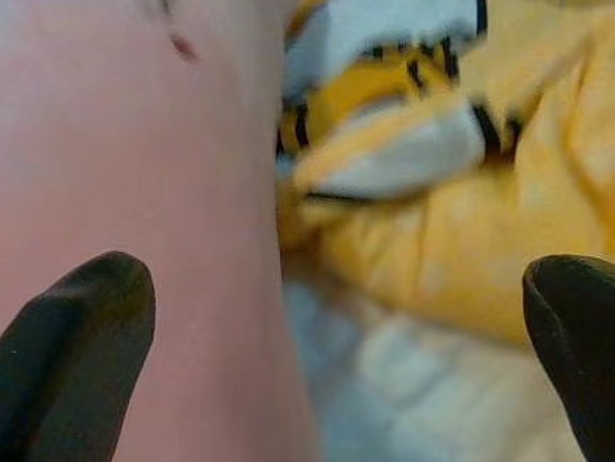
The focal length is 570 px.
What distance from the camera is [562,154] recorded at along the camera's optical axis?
18.5 cm

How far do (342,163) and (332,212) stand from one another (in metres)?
0.022

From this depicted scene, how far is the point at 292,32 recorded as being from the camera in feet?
1.249

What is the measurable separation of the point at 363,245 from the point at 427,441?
0.239 feet

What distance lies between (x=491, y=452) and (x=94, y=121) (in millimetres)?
172

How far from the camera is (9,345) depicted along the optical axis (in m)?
0.070

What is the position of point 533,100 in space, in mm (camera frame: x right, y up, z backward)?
(79, 46, -201)

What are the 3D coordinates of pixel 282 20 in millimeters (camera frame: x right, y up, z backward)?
(-16, 128, -342)

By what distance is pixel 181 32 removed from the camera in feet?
0.775

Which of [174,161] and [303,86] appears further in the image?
[303,86]

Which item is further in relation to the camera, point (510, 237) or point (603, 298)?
point (510, 237)

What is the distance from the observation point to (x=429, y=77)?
295 millimetres

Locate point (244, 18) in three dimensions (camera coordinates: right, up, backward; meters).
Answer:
(-0.031, 0.104, -0.276)

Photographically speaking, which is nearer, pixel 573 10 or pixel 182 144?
pixel 182 144

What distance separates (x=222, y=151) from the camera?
0.209 m

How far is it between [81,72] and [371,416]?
16.4cm

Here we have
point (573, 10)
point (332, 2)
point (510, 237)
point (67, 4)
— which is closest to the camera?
point (510, 237)

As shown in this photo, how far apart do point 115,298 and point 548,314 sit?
0.071 m

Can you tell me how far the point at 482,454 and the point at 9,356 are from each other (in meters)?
0.163

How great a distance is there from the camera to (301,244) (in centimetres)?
24.1

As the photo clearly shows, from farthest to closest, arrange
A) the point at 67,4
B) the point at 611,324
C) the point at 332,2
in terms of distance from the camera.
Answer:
the point at 332,2
the point at 67,4
the point at 611,324

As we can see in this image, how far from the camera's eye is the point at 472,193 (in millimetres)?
199

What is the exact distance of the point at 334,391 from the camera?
0.713ft
